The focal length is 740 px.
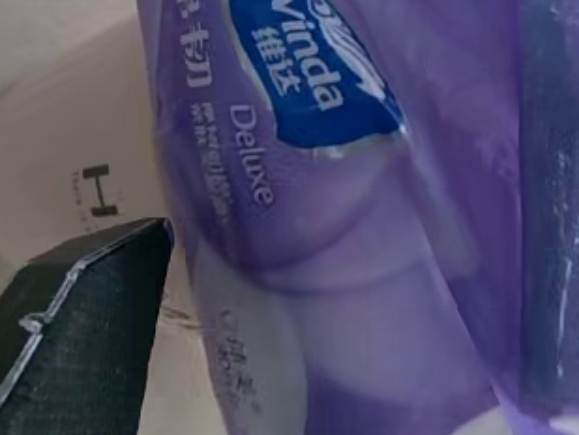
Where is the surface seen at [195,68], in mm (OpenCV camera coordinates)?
(-11, -18, 89)

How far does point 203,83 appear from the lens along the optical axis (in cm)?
8.9

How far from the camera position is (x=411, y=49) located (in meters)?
0.090

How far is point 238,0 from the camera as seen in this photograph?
86 millimetres

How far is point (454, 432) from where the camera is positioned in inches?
3.53

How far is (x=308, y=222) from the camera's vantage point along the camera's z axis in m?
0.094

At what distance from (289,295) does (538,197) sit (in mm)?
33

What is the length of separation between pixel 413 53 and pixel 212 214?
33 millimetres

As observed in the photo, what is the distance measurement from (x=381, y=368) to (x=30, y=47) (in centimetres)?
14.5

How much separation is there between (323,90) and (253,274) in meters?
0.026

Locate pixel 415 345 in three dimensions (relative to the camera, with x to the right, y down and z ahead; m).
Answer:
(0.015, 0.015, 0.090)

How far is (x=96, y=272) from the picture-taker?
3.20 inches

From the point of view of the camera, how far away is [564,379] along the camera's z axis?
0.282 ft

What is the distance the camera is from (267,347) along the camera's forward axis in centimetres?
9.5

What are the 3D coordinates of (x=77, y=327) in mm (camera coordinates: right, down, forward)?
(-21, 11, 75)

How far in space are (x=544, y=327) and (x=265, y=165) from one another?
0.128 feet

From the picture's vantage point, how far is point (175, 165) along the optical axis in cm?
9.4

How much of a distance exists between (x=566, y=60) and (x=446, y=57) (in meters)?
0.015
